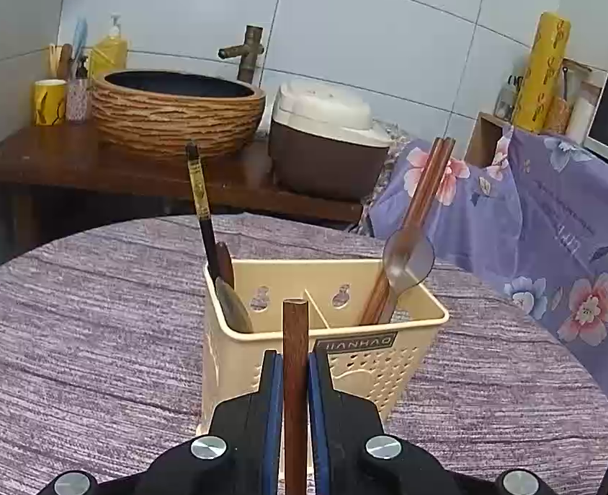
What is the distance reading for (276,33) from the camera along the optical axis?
3.585 feet

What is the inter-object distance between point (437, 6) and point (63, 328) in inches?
48.68

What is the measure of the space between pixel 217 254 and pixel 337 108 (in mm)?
567

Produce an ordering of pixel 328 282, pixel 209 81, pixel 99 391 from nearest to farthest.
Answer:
pixel 328 282
pixel 99 391
pixel 209 81

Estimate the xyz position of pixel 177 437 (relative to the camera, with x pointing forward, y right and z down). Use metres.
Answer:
(0.313, -0.098, 0.148)

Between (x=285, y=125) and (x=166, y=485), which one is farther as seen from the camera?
(x=285, y=125)

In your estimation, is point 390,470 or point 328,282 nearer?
point 390,470

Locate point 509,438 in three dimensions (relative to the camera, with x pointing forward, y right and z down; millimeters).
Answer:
(373, 203, 187)

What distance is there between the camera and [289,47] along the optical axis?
1118 mm

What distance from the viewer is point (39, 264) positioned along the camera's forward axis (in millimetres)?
453

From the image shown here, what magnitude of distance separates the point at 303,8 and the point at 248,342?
1.100 metres

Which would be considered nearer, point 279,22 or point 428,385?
point 428,385

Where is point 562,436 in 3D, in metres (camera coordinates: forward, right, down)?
(0.378, 0.273, 0.197)

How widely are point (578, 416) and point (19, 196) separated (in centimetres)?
98.4

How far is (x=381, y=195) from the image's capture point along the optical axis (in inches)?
34.40

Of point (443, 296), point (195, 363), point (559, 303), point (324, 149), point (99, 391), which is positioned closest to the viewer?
point (99, 391)

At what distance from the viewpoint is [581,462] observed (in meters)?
0.346

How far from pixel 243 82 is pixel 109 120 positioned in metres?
0.370

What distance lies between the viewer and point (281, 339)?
0.711ft

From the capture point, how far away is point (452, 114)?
128.6 centimetres

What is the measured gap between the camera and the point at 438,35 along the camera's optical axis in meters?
1.155

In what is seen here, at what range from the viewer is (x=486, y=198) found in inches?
35.37

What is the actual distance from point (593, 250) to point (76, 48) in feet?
4.381
